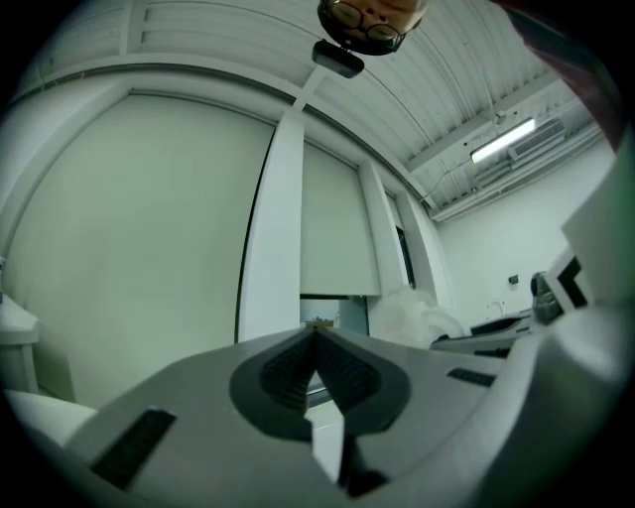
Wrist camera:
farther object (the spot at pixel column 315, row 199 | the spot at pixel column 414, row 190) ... spot at pixel column 414, row 190
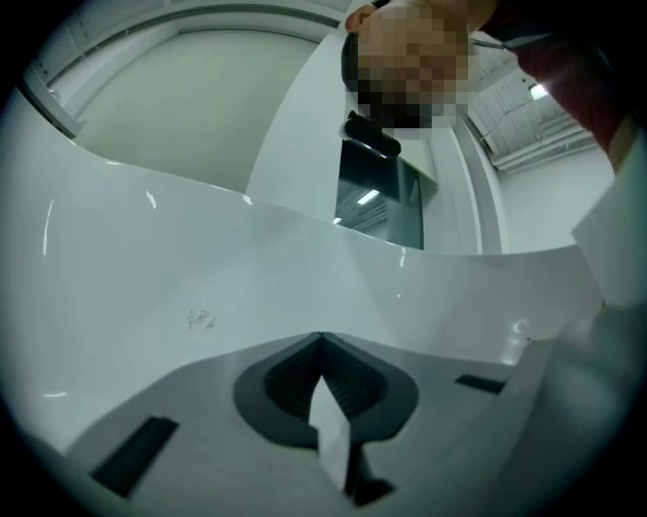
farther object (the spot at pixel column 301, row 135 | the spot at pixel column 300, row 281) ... spot at pixel column 301, row 135
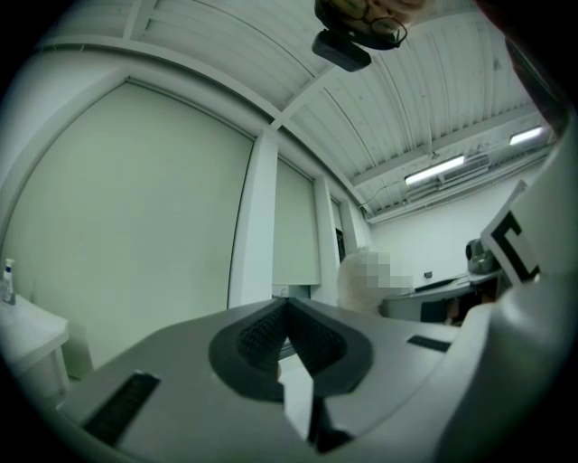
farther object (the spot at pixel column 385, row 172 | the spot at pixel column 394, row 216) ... spot at pixel column 394, row 216
